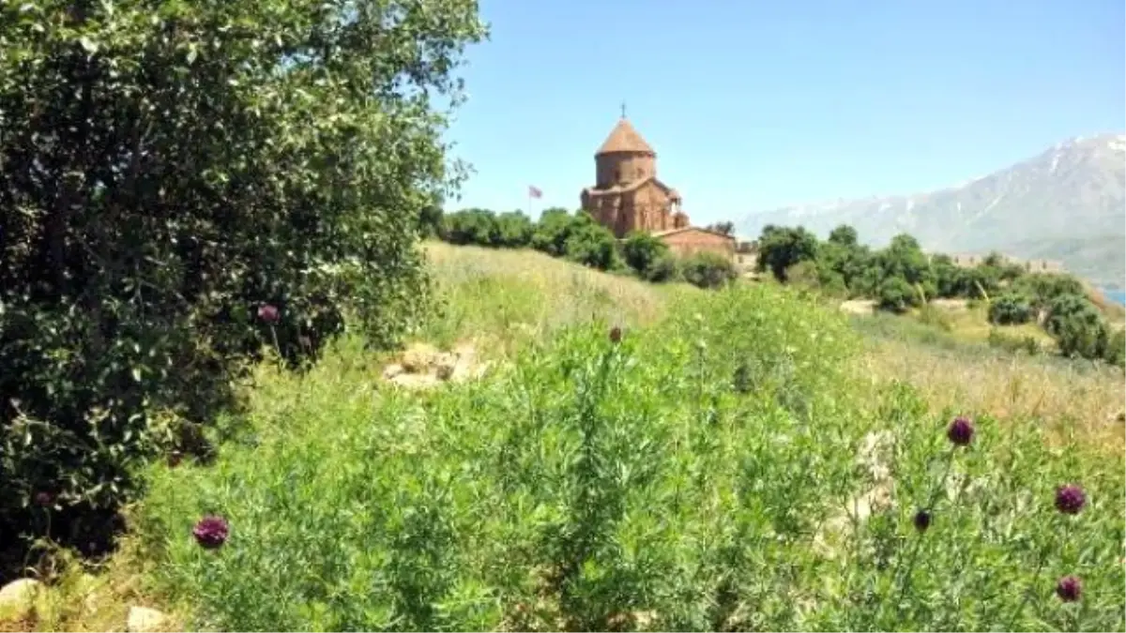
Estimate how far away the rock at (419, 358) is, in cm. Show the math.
Edge pixels: (400, 358), (438, 358)
Actual size ≈ 35.9 cm
Size in pixels = 438 - 400 = 38 px
Focal length ≈ 880 px
Depth = focal length · actual size / size in pixels = 880 · 35.9 / 38 = 831.4 cm
